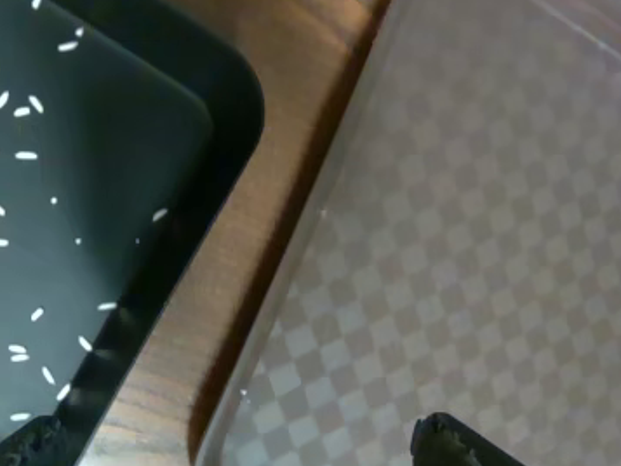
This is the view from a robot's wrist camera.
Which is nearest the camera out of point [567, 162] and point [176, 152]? point [176, 152]
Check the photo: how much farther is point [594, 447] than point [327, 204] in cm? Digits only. 6.1
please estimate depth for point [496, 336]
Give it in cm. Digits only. 28.1
